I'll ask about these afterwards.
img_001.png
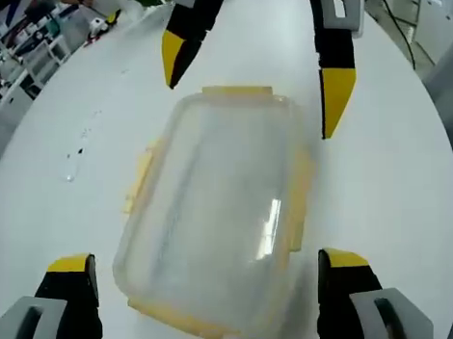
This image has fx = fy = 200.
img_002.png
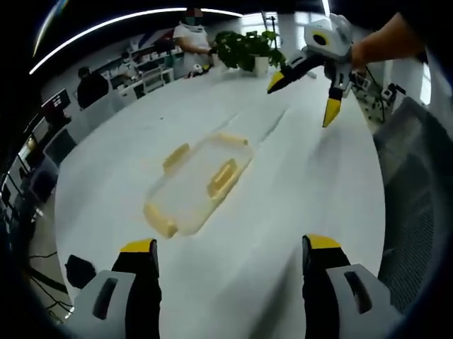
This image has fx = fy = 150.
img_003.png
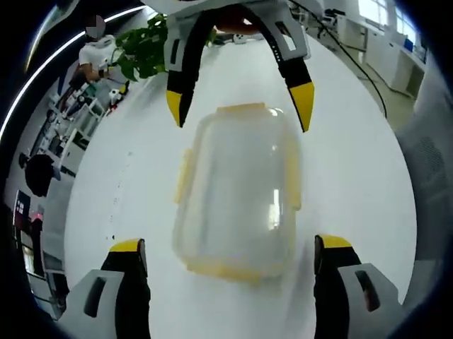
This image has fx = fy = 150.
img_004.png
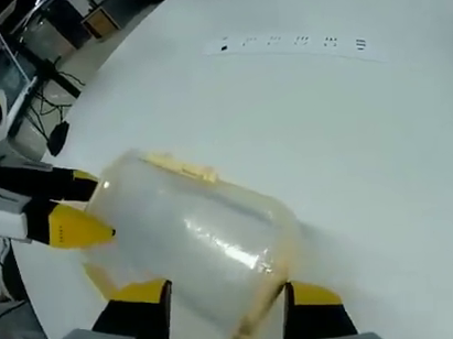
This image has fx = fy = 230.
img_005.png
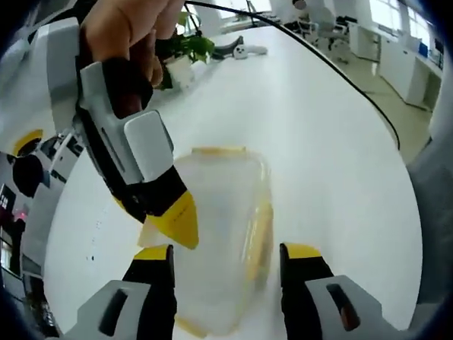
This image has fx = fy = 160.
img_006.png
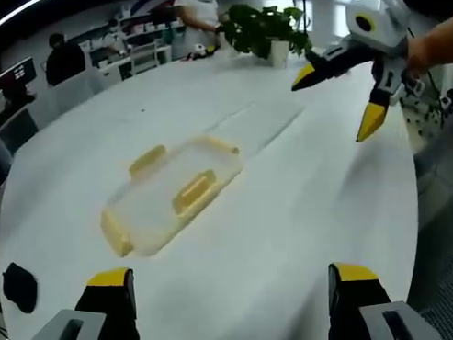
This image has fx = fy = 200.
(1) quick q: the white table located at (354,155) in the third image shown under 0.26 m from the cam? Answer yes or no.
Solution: Yes
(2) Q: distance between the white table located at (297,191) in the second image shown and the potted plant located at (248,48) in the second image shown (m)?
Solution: Approximately 0.695 m
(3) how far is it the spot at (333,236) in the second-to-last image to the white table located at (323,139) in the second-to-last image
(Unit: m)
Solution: Approximately 0.147 m
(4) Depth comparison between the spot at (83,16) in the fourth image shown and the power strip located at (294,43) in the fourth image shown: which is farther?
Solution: The spot at (83,16) in the fourth image shown
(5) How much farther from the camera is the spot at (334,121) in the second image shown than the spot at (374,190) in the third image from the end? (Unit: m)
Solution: 0.141 m
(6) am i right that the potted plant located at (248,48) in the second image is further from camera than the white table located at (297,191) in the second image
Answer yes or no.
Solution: Yes
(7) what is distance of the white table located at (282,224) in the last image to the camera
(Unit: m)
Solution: Approximately 0.187 m
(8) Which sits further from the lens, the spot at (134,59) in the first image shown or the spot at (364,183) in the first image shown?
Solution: The spot at (134,59) in the first image shown
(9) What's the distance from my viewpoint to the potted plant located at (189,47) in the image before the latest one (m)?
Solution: Approximately 0.398 m
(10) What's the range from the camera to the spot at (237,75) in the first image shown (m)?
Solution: Approximately 0.280 m
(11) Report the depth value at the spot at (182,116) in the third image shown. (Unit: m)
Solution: Approximately 0.152 m
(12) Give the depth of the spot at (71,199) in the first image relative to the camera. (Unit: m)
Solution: Approximately 0.232 m
